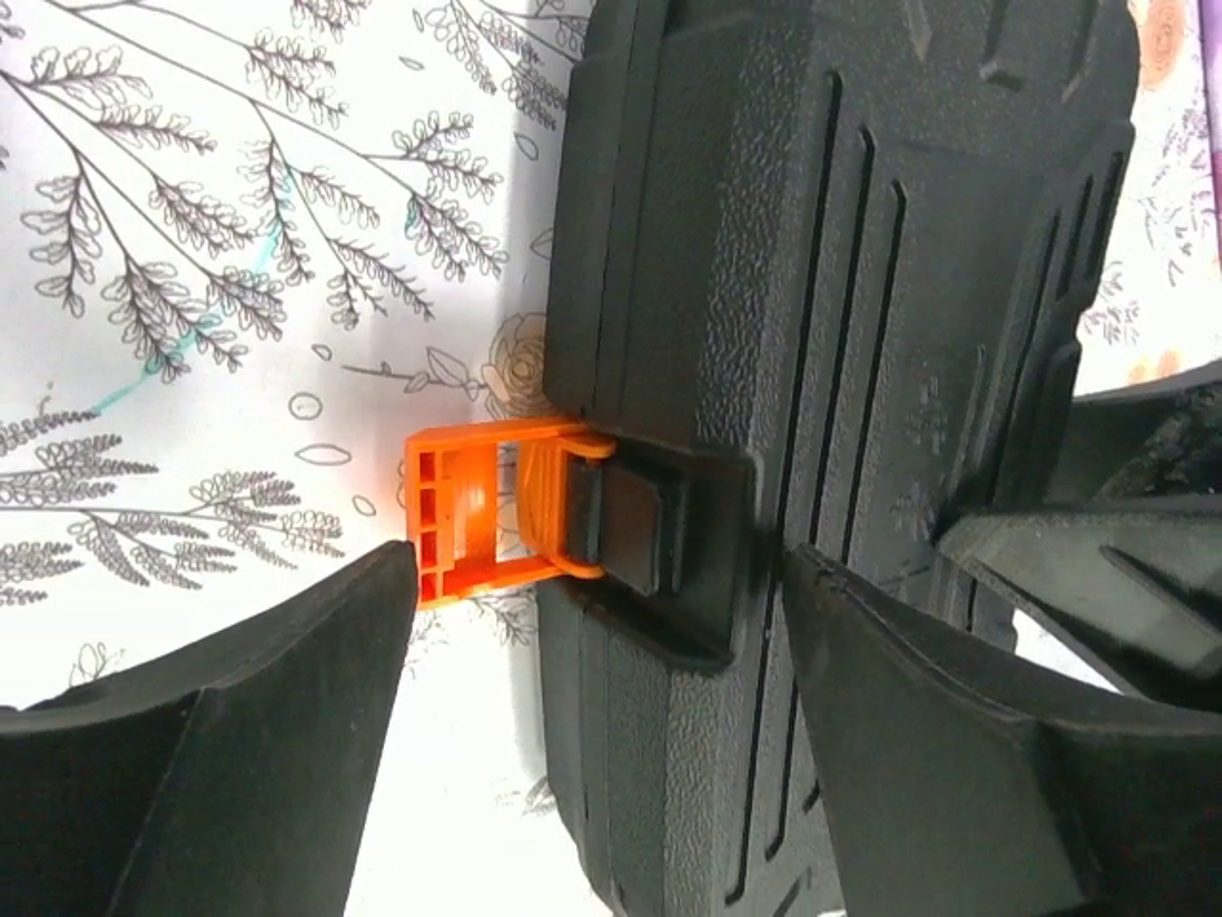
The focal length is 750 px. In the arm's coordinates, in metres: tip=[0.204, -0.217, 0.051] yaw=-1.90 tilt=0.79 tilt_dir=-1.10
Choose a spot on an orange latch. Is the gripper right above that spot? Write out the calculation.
Orange latch: pixel (451, 467)
Spot straight below the gripper: (535, 520)
Error right in the picture ≈ -0.019 m
Error up in the picture ≈ 0.017 m
Picture right, in the arm's axes = (cos(yaw), sin(yaw)) = (cos(-1.90), sin(-1.90)) = (-0.323, -0.946)
Picture up, in the arm's axes = (-sin(yaw), cos(yaw)) = (0.946, -0.323)
Move = error right · picture right + error up · picture up = -0.019 · (-0.323, -0.946) + 0.017 · (0.946, -0.323) = (0.022, 0.012) m
New position = tip + move = (0.204, -0.217) + (0.022, 0.012) = (0.226, -0.205) m
Distance to move = √(0.022² + 0.012²) = 0.025 m
Lined up (within 0.02 m)? 0.025 ≥ 0.02, so no
